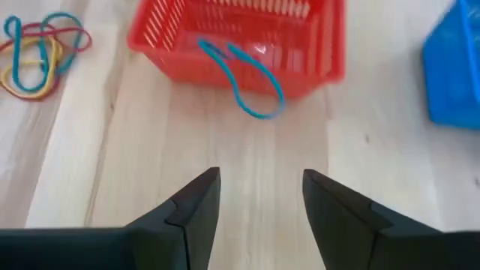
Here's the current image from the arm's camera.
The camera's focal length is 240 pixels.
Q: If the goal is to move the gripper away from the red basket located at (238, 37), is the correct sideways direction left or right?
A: Right.
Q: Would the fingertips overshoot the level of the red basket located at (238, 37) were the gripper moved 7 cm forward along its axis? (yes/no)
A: No.
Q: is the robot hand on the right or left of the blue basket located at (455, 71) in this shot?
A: Left.
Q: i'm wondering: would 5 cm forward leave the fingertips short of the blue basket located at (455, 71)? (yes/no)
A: Yes.
